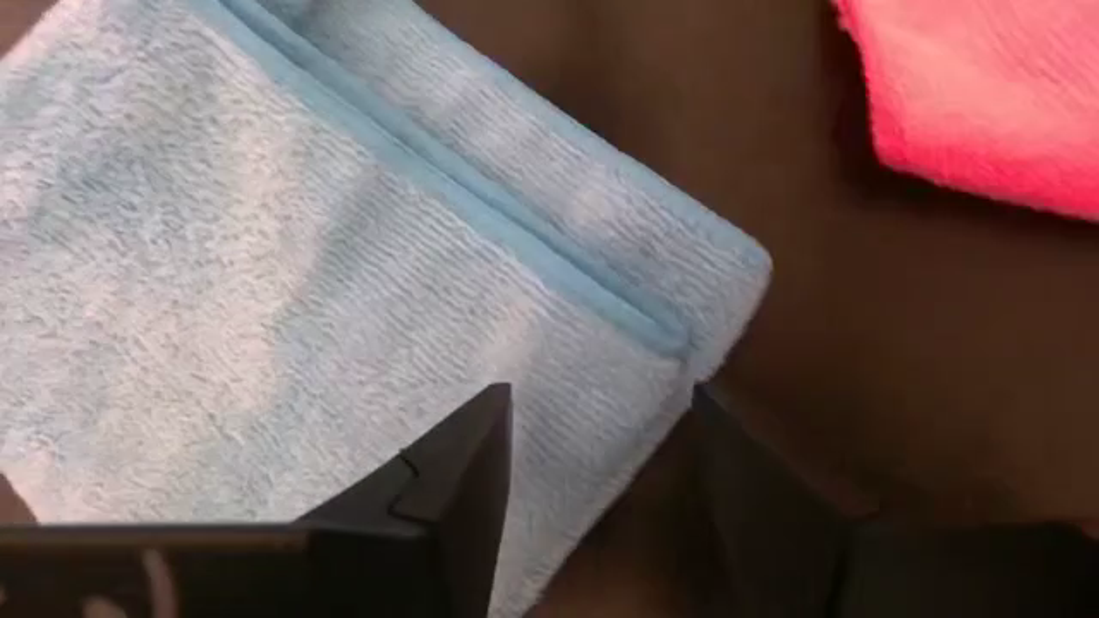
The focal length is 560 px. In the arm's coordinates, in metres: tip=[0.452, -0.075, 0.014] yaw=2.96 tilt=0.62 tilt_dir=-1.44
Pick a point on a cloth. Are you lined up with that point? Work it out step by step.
Cloth: at (280, 282)
Where the gripper would land if it went straight down: (612, 414)
Offset right in the picture ~ -0.078 m
Offset up in the picture ~ 0.031 m
Picture right, in the arm's axes = (cos(yaw), sin(yaw)) = (cos(2.96), sin(2.96)) = (-0.984, 0.181)
Picture up, in the arm's axes = (-sin(yaw), cos(yaw)) = (-0.181, -0.984)
Move = offset right * picture right + offset up * picture up = -0.078 * (-0.984, 0.181) + 0.031 * (-0.181, -0.984) = (0.071, -0.045) m
New position = tip + move = (0.452, -0.075) + (0.071, -0.045) = (0.523, -0.120) m
Distance to move = sqrt(0.071**2 + (-0.045)**2) = 0.084 m
Lined up (within 0.02 m)? 0.084 >= 0.02, so no
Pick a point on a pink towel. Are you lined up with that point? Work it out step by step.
Pink towel: at (983, 66)
Where the gripper would land if it went straight down: (612, 414)
Offset right in the picture ~ 0.076 m
Offset up in the picture ~ 0.065 m
Picture right, in the arm's axes = (cos(yaw), sin(yaw)) = (cos(2.96), sin(2.96)) = (-0.984, 0.181)
Picture up, in the arm's axes = (-sin(yaw), cos(yaw)) = (-0.181, -0.984)
Move = offset right * picture right + offset up * picture up = 0.076 * (-0.984, 0.181) + 0.065 * (-0.181, -0.984) = (-0.087, -0.050) m
New position = tip + move = (0.452, -0.075) + (-0.087, -0.050) = (0.365, -0.125) m
Distance to move = sqrt((-0.087)**2 + (-0.050)**2) = 0.100 m
Lined up (within 0.02 m)? 0.100 >= 0.02, so no
